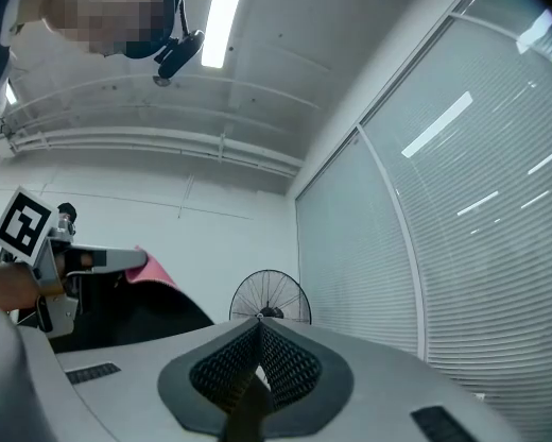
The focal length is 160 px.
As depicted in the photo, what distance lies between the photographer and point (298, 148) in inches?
83.21

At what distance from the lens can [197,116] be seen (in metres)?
2.039

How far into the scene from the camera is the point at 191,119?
81.23 inches

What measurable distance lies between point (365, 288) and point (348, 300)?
155 mm

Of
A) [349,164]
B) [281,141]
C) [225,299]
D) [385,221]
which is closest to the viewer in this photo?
[385,221]

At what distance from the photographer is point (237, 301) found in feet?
3.809

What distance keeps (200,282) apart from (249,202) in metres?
1.121

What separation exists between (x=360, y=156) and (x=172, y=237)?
1847 millimetres

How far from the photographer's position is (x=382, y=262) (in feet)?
2.519

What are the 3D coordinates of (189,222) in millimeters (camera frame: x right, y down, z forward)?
(-948, 3, 1624)

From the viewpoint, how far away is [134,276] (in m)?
0.152

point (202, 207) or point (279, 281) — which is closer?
point (279, 281)

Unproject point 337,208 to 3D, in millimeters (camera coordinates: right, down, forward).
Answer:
(478, -100, 1229)

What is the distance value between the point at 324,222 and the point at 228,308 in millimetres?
1190

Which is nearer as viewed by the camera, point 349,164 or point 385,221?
point 385,221

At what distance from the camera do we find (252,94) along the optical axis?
190.9 cm

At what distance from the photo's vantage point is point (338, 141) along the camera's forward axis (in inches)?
52.30

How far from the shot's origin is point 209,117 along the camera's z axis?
6.750ft

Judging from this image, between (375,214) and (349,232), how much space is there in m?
0.223

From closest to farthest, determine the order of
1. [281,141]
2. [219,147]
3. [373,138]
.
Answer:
[373,138], [219,147], [281,141]

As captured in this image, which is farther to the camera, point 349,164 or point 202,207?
point 202,207

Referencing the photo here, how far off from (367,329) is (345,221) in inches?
28.13

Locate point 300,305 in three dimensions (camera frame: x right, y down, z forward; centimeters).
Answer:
(20.0, 64.5, 112.8)
